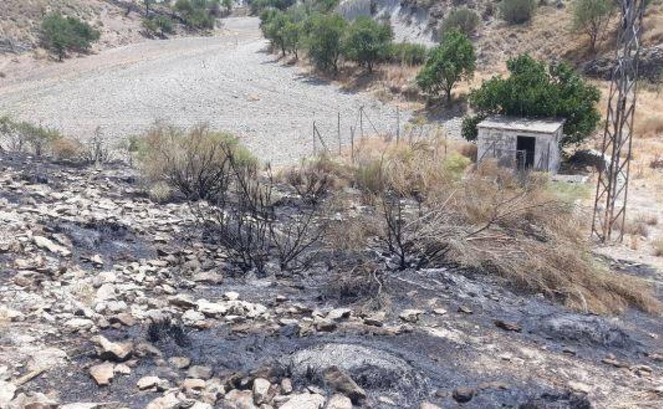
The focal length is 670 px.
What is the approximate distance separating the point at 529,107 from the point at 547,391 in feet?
49.2

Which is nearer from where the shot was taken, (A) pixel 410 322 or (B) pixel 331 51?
(A) pixel 410 322

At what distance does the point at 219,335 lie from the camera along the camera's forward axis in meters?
7.75

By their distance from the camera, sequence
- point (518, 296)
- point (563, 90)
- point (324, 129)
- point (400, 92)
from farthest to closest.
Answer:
point (400, 92)
point (324, 129)
point (563, 90)
point (518, 296)

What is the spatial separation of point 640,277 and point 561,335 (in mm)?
4408

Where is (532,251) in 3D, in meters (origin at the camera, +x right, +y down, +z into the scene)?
(3.19, 0.75, 10.69)

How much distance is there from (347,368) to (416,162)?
976 centimetres

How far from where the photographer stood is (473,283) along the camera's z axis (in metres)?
10.3

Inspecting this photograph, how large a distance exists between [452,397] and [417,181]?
9348mm

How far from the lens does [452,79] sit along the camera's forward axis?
28828 millimetres

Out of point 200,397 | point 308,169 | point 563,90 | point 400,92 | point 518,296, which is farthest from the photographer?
point 400,92

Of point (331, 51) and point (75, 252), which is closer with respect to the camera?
point (75, 252)

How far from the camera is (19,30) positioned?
1870 inches

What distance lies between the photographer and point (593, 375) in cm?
761

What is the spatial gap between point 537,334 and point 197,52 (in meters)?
44.9

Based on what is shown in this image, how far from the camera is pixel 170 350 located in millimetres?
7250

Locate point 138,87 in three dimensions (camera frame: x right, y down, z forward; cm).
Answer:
(-1018, -615, 3556)

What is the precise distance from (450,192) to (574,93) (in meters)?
9.96

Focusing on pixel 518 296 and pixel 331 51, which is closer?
pixel 518 296

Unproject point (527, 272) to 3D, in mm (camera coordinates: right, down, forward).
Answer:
(3018, 1050, 10367)

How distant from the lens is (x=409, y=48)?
120ft

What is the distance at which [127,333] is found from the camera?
751cm

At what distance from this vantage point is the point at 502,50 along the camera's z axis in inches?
1458
